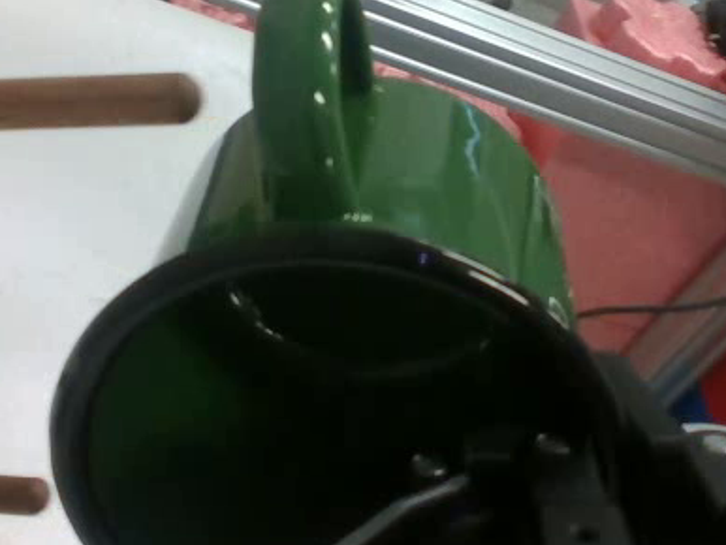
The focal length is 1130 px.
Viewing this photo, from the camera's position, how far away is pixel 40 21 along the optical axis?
694mm

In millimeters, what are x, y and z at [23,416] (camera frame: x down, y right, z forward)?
(64, -153, 524)

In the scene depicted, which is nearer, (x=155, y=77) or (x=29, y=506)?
(x=155, y=77)

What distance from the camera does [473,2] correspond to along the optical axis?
106.8 centimetres

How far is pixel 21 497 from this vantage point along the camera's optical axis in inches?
11.44

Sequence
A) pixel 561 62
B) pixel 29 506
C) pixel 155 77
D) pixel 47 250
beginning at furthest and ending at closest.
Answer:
pixel 561 62 > pixel 47 250 > pixel 29 506 > pixel 155 77

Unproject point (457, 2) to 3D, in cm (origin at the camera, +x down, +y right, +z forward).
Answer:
(-25.4, 8.9, 105.5)

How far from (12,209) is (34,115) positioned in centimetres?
42.0

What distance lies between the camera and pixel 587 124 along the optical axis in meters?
1.113

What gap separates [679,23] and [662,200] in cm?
20.0

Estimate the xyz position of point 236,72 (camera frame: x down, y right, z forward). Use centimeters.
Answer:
(-13.1, -8.3, 73.7)

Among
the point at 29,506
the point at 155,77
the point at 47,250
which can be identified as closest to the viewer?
the point at 155,77

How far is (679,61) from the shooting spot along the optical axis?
117.9 centimetres

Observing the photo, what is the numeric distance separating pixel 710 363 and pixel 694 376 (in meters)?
0.029

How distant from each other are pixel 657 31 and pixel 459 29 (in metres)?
0.286

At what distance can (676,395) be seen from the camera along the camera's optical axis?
1459 mm

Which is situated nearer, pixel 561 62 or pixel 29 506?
pixel 29 506

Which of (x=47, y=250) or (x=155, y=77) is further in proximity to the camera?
(x=47, y=250)

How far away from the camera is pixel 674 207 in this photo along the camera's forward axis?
1299 mm

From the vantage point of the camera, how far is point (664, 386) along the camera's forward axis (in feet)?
4.760

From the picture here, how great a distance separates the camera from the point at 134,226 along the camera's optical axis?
0.621 meters

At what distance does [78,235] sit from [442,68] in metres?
0.531

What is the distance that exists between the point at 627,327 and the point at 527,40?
531mm
